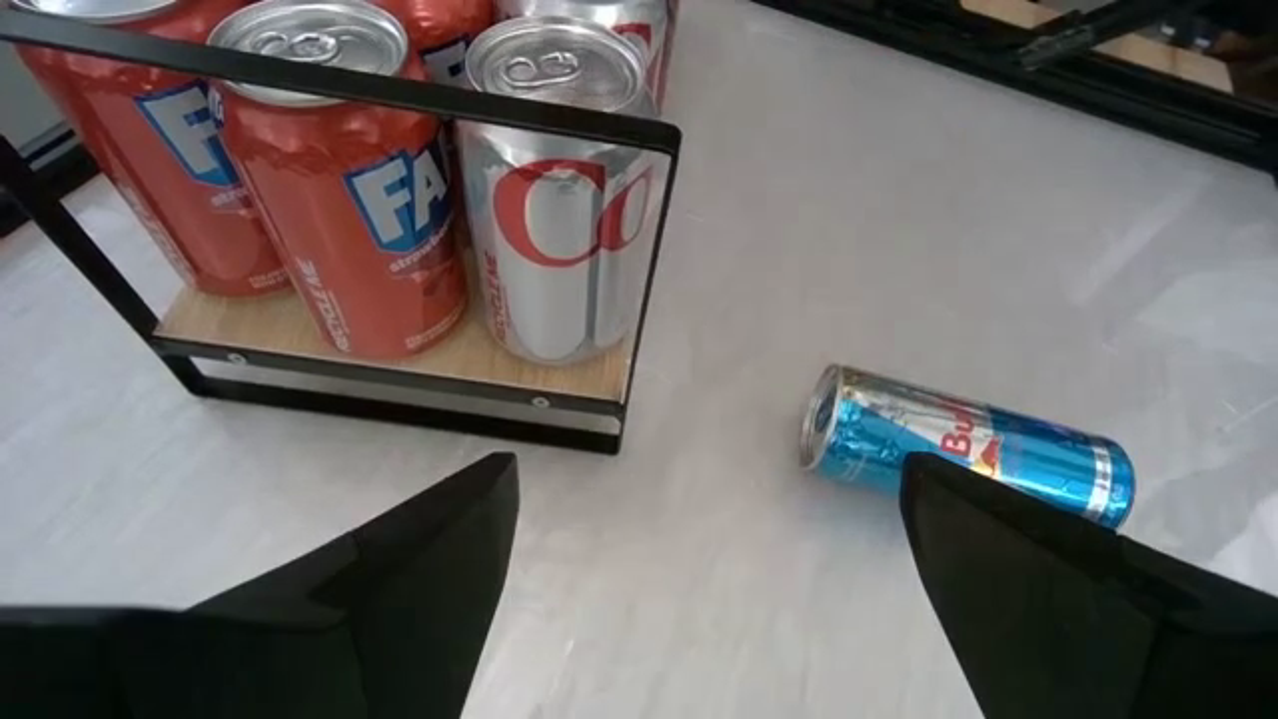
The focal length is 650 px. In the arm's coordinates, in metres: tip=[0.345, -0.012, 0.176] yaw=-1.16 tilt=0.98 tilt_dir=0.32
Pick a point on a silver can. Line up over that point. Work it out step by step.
Silver can: pixel (562, 190)
Spot straight below the gripper: (605, 680)
Offset right in the picture: about -0.031 m
Offset up in the picture: about 0.106 m
Picture right, in the arm's axes = (cos(yaw), sin(yaw)) = (cos(-1.16), sin(-1.16)) = (0.399, -0.917)
Picture up, in the arm's axes = (-sin(yaw), cos(yaw)) = (0.917, 0.399)
Move = offset right * picture right + offset up * picture up = -0.031 * (0.399, -0.917) + 0.106 * (0.917, 0.399) = (0.085, 0.071) m
Target = tip + move = (0.345, -0.012) + (0.085, 0.071) = (0.430, 0.059) m
Length of the move = sqrt(0.085^2 + 0.071^2) = 0.111 m
Lined up already (within 0.02 m)? 0.111 >= 0.02, so no
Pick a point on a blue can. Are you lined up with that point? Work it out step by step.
Blue can: pixel (875, 420)
Spot straight below the gripper: (605, 680)
Offset right in the picture: about 0.107 m
Offset up in the picture: about 0.095 m
Picture right, in the arm's axes = (cos(yaw), sin(yaw)) = (cos(-1.16), sin(-1.16)) = (0.399, -0.917)
Picture up, in the arm's axes = (-sin(yaw), cos(yaw)) = (0.917, 0.399)
Move = offset right * picture right + offset up * picture up = 0.107 * (0.399, -0.917) + 0.095 * (0.917, 0.399) = (0.130, -0.060) m
Target = tip + move = (0.345, -0.012) + (0.130, -0.060) = (0.475, -0.072) m
Length of the move = sqrt(0.130^2 + (-0.060)^2) = 0.143 m
Lined up (within 0.02 m)? 0.143 >= 0.02, so no
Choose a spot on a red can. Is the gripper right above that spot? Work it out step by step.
Red can: pixel (134, 106)
Spot straight below the gripper: (605, 680)
Offset right in the picture: about -0.163 m
Offset up in the picture: about 0.129 m
Picture right, in the arm's axes = (cos(yaw), sin(yaw)) = (cos(-1.16), sin(-1.16)) = (0.399, -0.917)
Picture up, in the arm's axes = (-sin(yaw), cos(yaw)) = (0.917, 0.399)
Move = offset right * picture right + offset up * picture up = -0.163 * (0.399, -0.917) + 0.129 * (0.917, 0.399) = (0.053, 0.201) m
Target = tip + move = (0.345, -0.012) + (0.053, 0.201) = (0.398, 0.189) m
Length of the move = sqrt(0.053^2 + 0.201^2) = 0.208 m
Lined up (within 0.02 m)? 0.208 >= 0.02, so no
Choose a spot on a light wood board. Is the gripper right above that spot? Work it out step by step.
Light wood board: pixel (264, 322)
Spot straight below the gripper: (605, 680)
Offset right in the picture: about -0.153 m
Offset up in the picture: about 0.122 m
Picture right, in the arm's axes = (cos(yaw), sin(yaw)) = (cos(-1.16), sin(-1.16)) = (0.399, -0.917)
Picture up, in the arm's axes = (-sin(yaw), cos(yaw)) = (0.917, 0.399)
Move = offset right * picture right + offset up * picture up = -0.153 * (0.399, -0.917) + 0.122 * (0.917, 0.399) = (0.051, 0.189) m
Target = tip + move = (0.345, -0.012) + (0.051, 0.189) = (0.396, 0.177) m
Length of the move = sqrt(0.051^2 + 0.189^2) = 0.196 m
Lined up (within 0.02 m)? 0.196 >= 0.02, so no
